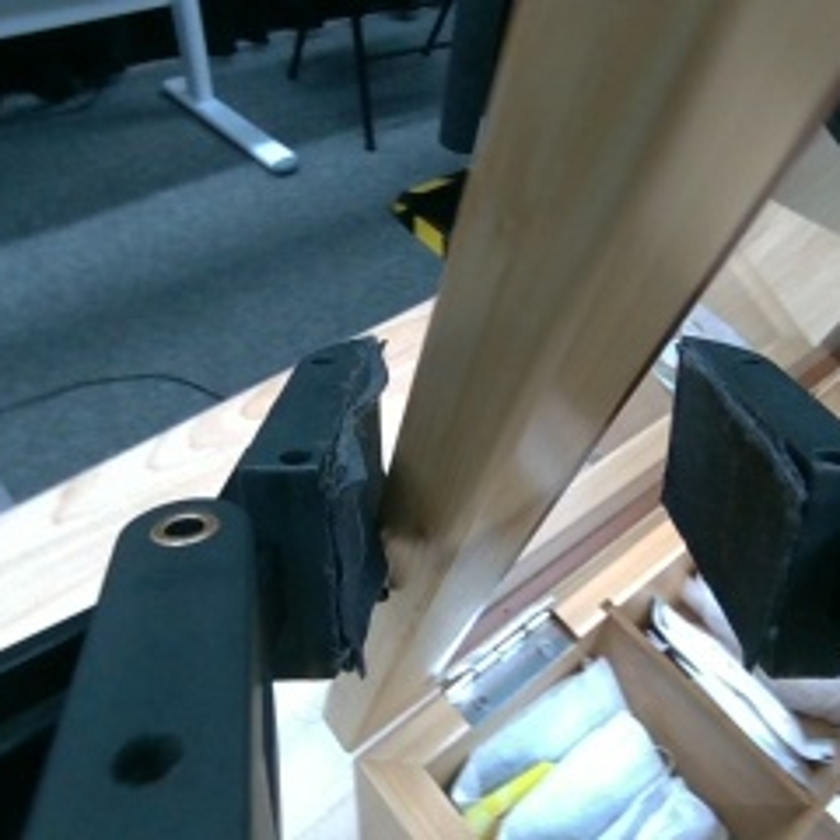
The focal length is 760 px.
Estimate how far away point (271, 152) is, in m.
1.700
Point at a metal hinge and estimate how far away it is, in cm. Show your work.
Position in the image: (509, 659)
Opposite edges: (456, 704), (556, 621)
Size in the image = √((556 − 456)² + (704 − 621)²) = 130 px
Physical size ≈ 3.6 cm
Distance = focal length × physical size / size in the image = 760 × 3.6 / 130 = 21.0 cm
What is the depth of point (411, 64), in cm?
215.9
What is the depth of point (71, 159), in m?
1.677
